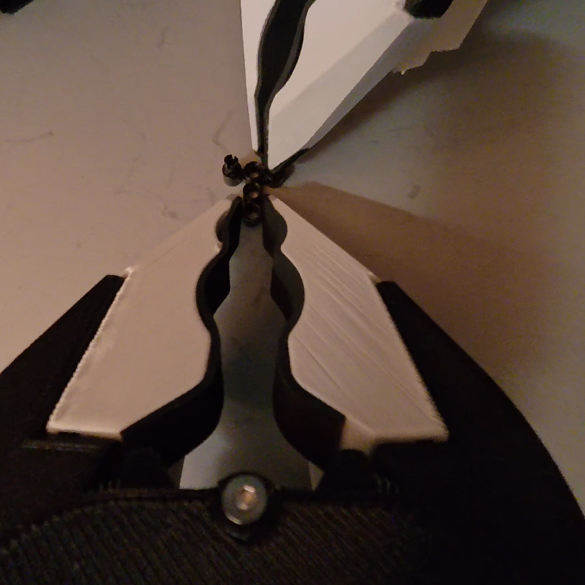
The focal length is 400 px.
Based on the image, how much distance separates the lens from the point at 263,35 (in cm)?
10.5

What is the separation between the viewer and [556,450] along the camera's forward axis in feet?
0.505

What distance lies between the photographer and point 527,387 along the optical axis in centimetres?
15.5

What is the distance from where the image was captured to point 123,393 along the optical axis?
0.228 ft

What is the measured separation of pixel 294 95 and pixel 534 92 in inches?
4.84

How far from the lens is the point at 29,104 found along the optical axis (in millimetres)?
143

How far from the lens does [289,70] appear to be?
0.336ft

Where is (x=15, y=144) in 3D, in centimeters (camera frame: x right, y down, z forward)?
(-10.9, -5.9, 14.1)

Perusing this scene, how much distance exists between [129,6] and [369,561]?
0.200 m

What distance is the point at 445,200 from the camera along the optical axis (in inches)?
6.29

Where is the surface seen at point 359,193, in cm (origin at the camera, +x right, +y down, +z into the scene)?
(2.5, -4.0, 15.6)

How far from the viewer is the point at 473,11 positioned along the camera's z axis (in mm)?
113

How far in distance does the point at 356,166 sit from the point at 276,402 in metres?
0.106

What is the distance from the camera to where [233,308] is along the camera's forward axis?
0.477 feet

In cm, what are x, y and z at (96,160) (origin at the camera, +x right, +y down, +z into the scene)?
(-7.7, -5.2, 14.4)
